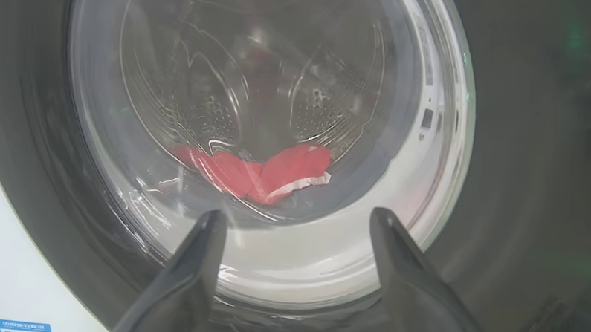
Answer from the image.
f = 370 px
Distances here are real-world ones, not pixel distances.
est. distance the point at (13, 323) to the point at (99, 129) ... 30.3 cm
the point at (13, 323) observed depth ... 45.0 cm
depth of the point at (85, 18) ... 30.8 cm
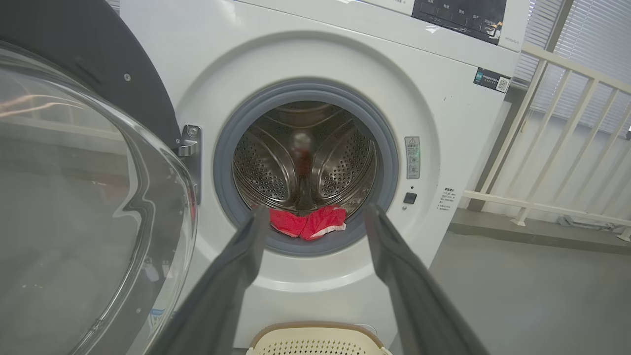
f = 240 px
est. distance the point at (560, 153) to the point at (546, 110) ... 26.5 cm
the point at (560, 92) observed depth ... 114.5 cm
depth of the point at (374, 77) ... 37.8 cm
